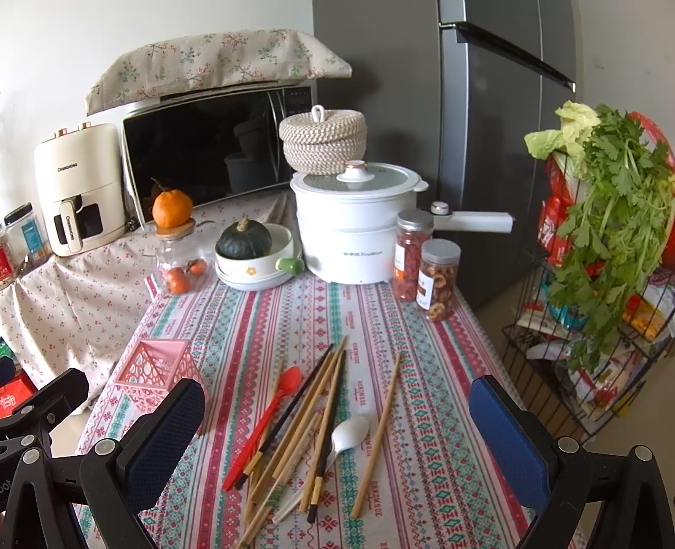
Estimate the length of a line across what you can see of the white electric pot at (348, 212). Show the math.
Physical size ≈ 22.4 cm
Opposite edges: (354, 161), (377, 281)
Size in pixels = √((377 − 354)² + (281 − 161)²) = 122 px
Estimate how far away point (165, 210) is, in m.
0.510
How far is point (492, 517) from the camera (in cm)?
22.0
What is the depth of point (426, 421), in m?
0.338
